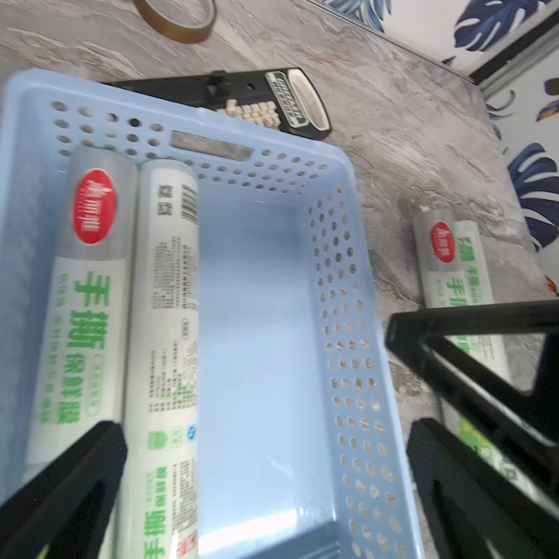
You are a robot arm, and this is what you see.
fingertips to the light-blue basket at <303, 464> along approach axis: 10.8 cm
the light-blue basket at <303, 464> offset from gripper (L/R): right 3.1 cm
